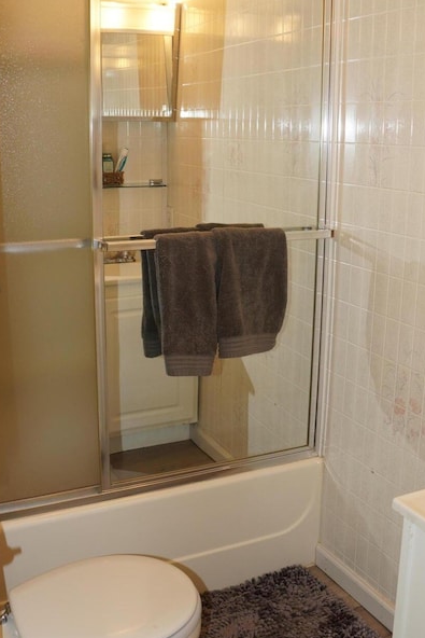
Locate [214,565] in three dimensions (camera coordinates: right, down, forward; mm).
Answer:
(6, 763, 2215)

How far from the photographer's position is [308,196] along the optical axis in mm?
2180

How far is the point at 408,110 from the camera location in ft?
5.90

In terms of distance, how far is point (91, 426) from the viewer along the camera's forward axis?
80.0 inches

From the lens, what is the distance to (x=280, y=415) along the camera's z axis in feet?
7.72

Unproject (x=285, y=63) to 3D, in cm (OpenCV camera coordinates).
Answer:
(23, -79, 210)

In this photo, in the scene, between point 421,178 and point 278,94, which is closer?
point 421,178

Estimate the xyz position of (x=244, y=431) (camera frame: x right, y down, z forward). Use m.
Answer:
(0.11, 0.37, 2.35)

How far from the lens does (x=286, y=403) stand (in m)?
2.35

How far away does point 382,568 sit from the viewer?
6.85ft

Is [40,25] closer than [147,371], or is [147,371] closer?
[40,25]

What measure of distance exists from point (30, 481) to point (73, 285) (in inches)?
22.4

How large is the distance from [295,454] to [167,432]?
45 centimetres

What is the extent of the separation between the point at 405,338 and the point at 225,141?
2.77 feet

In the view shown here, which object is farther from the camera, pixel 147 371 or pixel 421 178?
pixel 147 371

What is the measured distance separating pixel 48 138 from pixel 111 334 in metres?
0.58

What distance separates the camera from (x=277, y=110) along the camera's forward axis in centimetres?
214

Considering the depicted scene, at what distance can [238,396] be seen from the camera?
92.0 inches

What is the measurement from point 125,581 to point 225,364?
2.68ft

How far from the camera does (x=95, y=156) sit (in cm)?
181

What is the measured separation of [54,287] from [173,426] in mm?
633
